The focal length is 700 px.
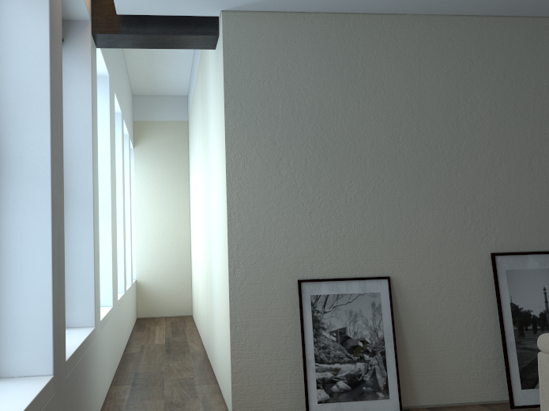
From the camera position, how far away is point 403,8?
17.3 feet

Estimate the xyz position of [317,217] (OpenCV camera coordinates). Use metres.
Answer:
(0.32, 0.09, 5.21)

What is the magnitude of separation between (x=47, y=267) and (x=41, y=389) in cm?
60

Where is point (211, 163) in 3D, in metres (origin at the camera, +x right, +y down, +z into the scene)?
(-0.60, -0.40, 6.69)

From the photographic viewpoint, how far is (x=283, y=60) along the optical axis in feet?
17.2

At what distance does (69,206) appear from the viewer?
5213 millimetres

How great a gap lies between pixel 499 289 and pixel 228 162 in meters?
2.26

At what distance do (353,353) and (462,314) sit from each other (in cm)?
93

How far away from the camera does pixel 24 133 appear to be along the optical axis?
330 centimetres

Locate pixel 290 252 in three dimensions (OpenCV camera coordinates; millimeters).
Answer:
(116, 343, 5163)

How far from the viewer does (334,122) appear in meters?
5.27

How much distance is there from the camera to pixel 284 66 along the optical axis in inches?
206

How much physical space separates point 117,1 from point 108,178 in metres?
2.46

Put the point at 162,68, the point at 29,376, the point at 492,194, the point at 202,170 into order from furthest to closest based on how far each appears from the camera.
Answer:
the point at 162,68 > the point at 202,170 > the point at 492,194 > the point at 29,376

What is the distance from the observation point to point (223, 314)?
5.56 m

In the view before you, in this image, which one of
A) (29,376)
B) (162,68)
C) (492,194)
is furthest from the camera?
(162,68)

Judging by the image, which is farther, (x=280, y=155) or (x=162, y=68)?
(x=162, y=68)

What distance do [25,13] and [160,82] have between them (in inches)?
326

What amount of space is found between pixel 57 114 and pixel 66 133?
5.88 ft

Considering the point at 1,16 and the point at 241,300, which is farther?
the point at 241,300

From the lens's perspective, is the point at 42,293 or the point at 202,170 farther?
the point at 202,170

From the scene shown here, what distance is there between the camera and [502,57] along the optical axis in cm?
551

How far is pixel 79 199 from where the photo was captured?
17.2 feet
